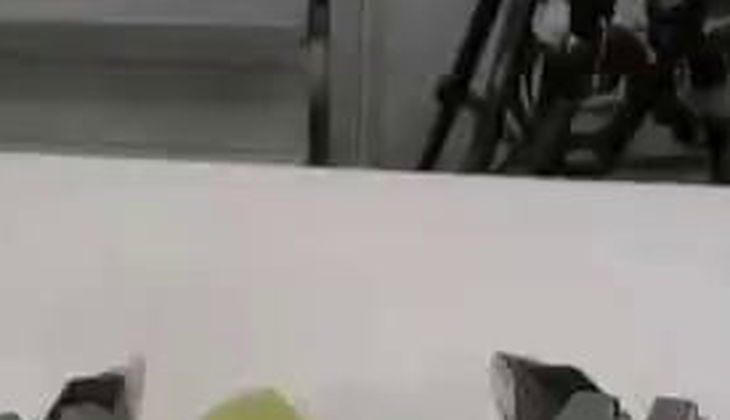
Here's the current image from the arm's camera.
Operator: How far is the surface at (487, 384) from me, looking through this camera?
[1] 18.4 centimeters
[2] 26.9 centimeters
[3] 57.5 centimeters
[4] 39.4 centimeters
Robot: 2
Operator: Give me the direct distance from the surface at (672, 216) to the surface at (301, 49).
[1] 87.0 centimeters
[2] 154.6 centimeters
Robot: 1
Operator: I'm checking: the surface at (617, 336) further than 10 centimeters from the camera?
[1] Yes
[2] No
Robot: 1
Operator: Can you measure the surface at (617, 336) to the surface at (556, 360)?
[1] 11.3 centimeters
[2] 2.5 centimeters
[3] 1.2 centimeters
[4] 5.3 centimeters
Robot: 2
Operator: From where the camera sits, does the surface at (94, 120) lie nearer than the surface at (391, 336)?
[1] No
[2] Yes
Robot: 1
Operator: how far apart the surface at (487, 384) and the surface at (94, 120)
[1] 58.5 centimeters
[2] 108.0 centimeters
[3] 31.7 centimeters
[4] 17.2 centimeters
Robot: 2
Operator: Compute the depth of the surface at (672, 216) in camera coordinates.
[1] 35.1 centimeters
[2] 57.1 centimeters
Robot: 1
